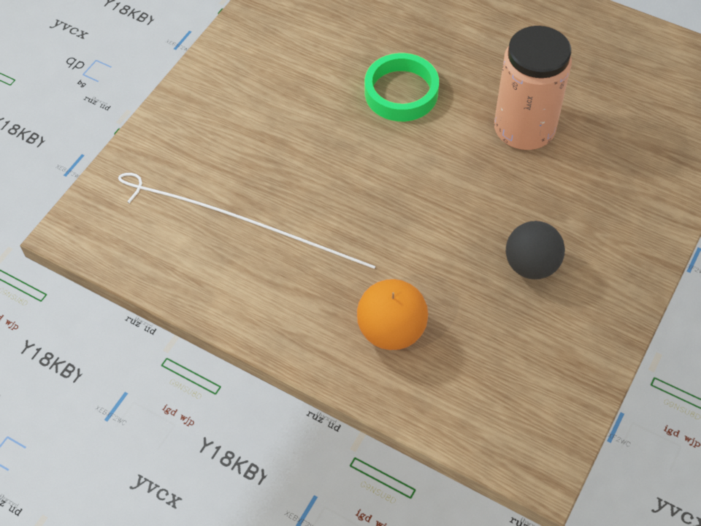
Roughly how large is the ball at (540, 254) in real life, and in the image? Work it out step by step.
True size ≈ 6.5 cm
Edge pixels: (514, 229), (556, 270)
Apparent size = √((556 - 514)² + (270 - 229)²) = 59 px
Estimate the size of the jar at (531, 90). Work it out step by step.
True size ≈ 15.6 cm
Edge pixels: (520, 148), (544, 26)
Apparent size = √((544 - 520)² + (148 - 26)²) = 124 px
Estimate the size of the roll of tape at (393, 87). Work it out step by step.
True size ≈ 9.3 cm
Edge pixels: (365, 87), (438, 87)
Apparent size = 438 - 365 = 73 px
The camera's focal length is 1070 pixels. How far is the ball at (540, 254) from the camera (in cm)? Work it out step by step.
Distance = focal length × true size / apparent size = 1070 × 6.5 / 59 = 117.9 cm
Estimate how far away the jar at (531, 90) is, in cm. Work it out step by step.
Distance = focal length × true size / apparent size = 1070 × 15.6 / 124 = 134.6 cm
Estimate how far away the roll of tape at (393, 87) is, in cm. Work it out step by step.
Distance = focal length × true size / apparent size = 1070 × 9.3 / 73 = 136.3 cm
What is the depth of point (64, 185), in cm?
217.1
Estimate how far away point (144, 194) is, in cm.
130.7
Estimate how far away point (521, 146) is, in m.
1.32
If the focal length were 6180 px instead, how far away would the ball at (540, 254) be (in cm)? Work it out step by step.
Distance = focal length × true size / apparent size = 6180 × 6.5 / 59 = 680.8 cm
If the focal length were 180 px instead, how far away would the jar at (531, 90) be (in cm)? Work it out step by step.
Distance = focal length × true size / apparent size = 180 × 15.6 / 124 = 22.6 cm
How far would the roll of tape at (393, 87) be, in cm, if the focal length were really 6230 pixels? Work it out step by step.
Distance = focal length × true size / apparent size = 6230 × 9.3 / 73 = 793.7 cm
